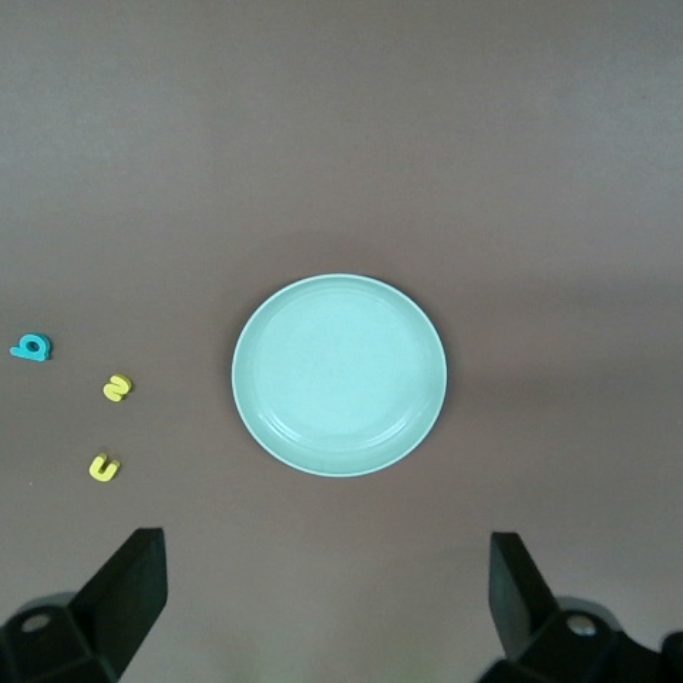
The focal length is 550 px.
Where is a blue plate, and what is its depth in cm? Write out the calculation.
Position in the image: (339, 359)
Endpoints: (232, 375), (446, 375)
Size in the image = 446 - 232 = 214 px
Physical size ≈ 19.7 cm
Distance from the camera = focal length * physical size / size in the image = 550 * 19.7 / 214 = 50.6 cm
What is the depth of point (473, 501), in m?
0.57
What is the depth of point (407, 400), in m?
0.54
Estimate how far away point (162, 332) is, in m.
0.52
